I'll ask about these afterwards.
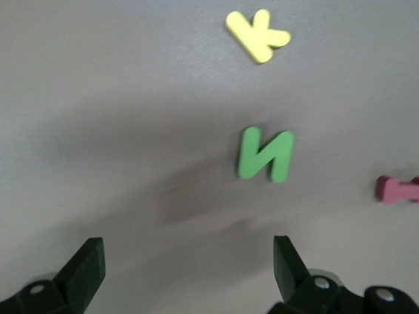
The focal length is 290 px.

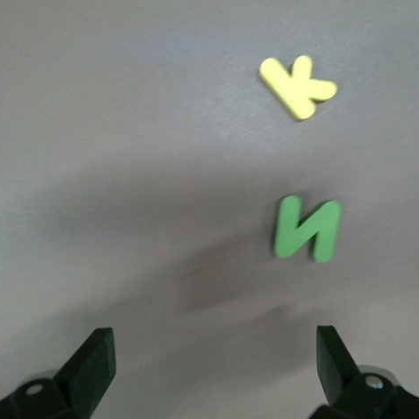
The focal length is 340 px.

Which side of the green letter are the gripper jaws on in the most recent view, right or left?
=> left
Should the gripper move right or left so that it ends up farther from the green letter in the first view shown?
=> left
